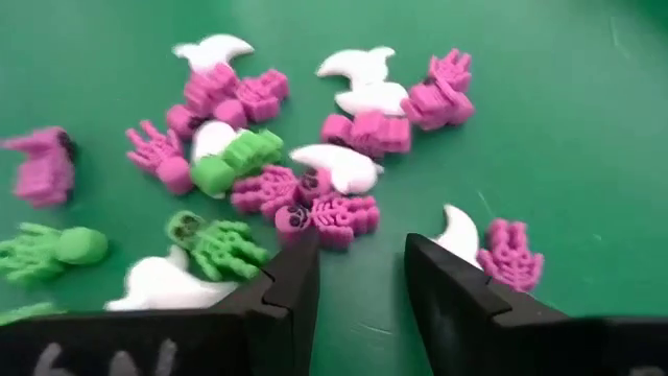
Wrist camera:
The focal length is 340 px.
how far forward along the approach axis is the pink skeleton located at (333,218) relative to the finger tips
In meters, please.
0.009 meters

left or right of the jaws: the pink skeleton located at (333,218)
left

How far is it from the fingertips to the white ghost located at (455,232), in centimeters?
3.1 centimeters

